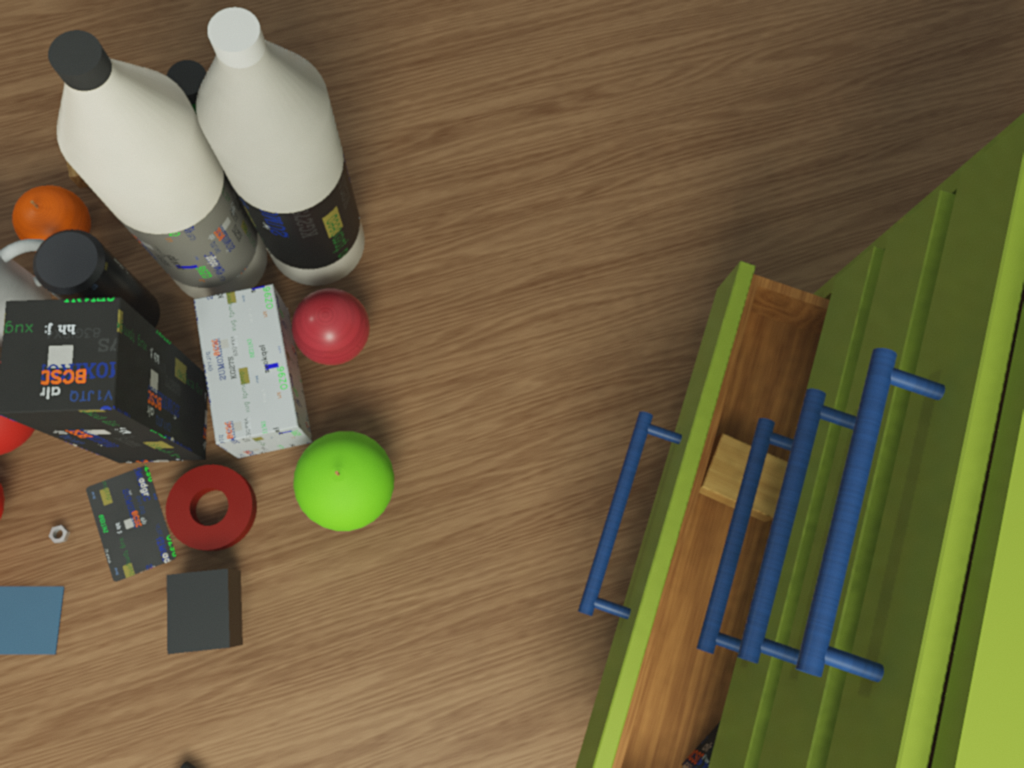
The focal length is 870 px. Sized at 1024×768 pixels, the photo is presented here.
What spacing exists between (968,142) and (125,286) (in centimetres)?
81.1

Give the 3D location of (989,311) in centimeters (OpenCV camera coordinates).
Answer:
(21.6, -3.3, 39.2)

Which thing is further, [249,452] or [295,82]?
[249,452]

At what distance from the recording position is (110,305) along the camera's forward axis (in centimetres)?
57.1

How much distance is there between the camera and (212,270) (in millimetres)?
723

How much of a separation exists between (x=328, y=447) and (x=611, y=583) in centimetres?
26.9

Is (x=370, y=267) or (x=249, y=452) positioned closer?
(x=249, y=452)

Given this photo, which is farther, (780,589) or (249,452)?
(249,452)

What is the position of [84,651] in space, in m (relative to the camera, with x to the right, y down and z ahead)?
(-0.351, 0.220, 0.714)

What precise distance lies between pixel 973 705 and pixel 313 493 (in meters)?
0.489

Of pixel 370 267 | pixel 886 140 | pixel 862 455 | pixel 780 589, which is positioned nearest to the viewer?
pixel 862 455

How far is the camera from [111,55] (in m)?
0.846

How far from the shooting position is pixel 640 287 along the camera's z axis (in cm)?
82.0

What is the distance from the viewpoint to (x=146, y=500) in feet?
2.445

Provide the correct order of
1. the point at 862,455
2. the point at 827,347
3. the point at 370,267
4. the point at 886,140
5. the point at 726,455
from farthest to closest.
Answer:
the point at 886,140 → the point at 370,267 → the point at 726,455 → the point at 827,347 → the point at 862,455

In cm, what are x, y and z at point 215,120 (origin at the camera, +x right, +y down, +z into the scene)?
(-19.2, -17.1, 56.3)

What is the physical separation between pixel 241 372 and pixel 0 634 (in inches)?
11.54

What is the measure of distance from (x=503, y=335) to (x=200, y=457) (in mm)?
286

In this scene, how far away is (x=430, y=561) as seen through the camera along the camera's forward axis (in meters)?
0.748

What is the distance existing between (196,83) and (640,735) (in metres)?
0.584

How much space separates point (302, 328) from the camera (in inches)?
28.77

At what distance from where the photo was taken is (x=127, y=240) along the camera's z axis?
80.1 centimetres

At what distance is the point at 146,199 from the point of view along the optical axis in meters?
0.589
